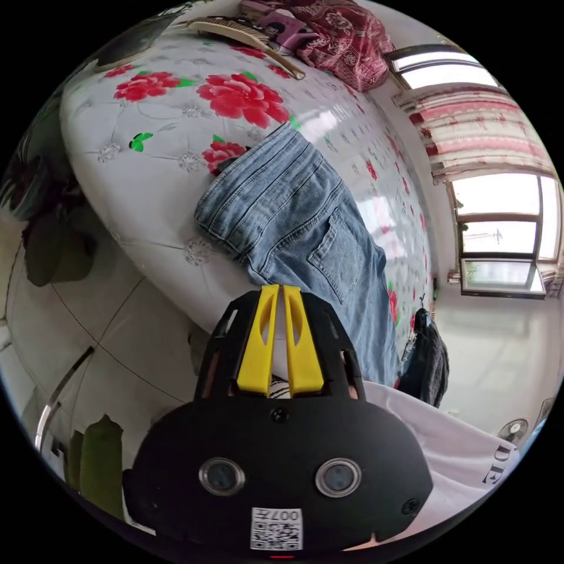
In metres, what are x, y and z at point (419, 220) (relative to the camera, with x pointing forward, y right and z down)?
(0.945, 1.031, -0.507)

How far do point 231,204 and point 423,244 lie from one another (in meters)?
1.440

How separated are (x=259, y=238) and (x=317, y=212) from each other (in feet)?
0.262

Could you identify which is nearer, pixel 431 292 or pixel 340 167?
pixel 340 167

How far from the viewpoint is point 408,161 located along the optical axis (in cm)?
92.4

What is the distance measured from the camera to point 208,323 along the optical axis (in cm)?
17.3

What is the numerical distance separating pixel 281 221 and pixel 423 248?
4.482 ft

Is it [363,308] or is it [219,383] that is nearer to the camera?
[219,383]

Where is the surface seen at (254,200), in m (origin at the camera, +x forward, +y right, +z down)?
(0.142, -0.028, -0.081)

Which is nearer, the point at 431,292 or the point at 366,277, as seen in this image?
the point at 366,277

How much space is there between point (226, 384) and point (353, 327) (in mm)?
291

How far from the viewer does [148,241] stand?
12.3 centimetres

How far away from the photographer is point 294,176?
0.155 metres

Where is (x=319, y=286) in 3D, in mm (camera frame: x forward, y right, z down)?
(200, 44, 0)

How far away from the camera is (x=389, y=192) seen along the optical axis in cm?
52.7

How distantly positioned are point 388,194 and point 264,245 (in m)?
0.641

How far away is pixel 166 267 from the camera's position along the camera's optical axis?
136 millimetres

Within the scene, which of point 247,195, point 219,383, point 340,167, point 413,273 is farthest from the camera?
point 413,273

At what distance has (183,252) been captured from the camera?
0.141 meters

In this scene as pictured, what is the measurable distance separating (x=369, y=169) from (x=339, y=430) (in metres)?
0.625

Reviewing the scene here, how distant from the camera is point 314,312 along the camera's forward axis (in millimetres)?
96

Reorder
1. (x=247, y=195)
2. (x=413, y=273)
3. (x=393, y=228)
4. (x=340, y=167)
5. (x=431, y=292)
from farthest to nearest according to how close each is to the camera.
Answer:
(x=431, y=292) → (x=413, y=273) → (x=393, y=228) → (x=340, y=167) → (x=247, y=195)

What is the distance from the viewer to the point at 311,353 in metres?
0.073
